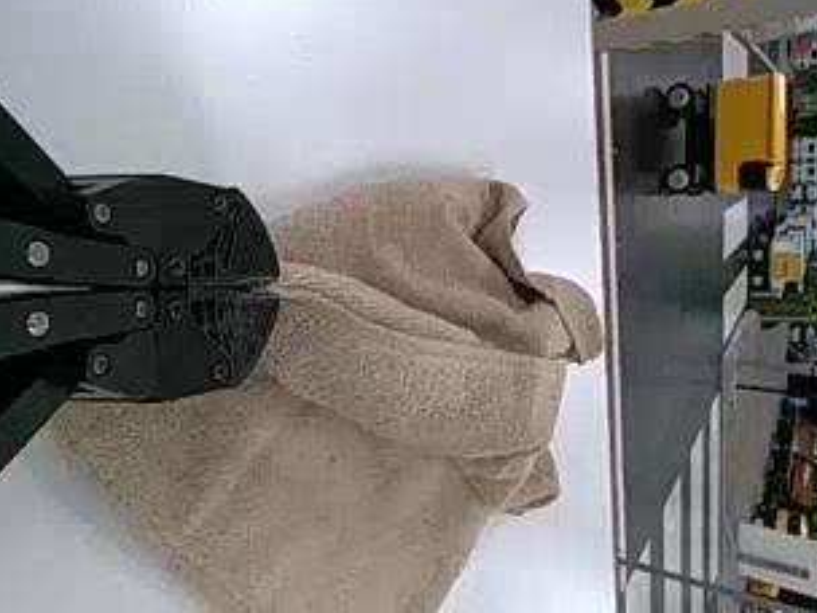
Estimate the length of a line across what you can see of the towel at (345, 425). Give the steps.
Real size ≈ 23.5 cm
Endpoints: (175, 573), (524, 270)
Size in pixels = √((524 - 175)² + (573 - 270)²) = 462 px
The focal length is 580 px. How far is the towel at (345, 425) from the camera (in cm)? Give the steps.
Depth = focal length · real size / size in pixels = 580 · 23.5 / 462 = 29.5 cm
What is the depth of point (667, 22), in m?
2.235
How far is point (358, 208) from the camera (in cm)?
29.9
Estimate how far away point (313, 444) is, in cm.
28.7
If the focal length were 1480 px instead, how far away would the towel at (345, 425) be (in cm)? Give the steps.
Depth = focal length · real size / size in pixels = 1480 · 23.5 / 462 = 75.3 cm
